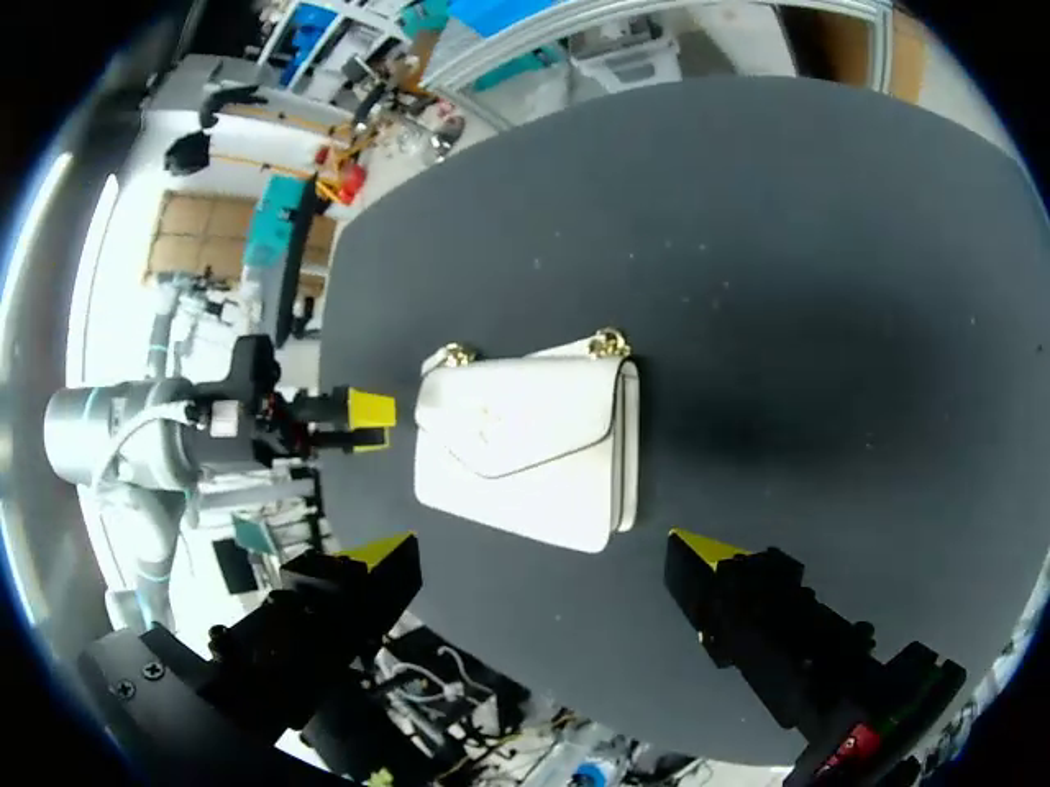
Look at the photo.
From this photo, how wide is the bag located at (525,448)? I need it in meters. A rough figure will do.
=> Roughly 0.14 m.
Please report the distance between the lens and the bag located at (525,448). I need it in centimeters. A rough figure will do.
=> Somewhere near 25 cm.
